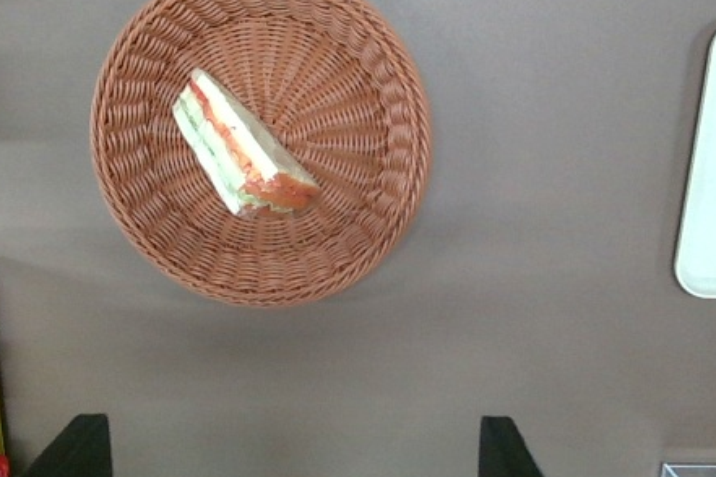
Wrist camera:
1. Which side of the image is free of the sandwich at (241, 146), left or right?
right
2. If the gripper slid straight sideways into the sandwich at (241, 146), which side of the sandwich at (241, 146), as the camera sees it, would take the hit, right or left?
right
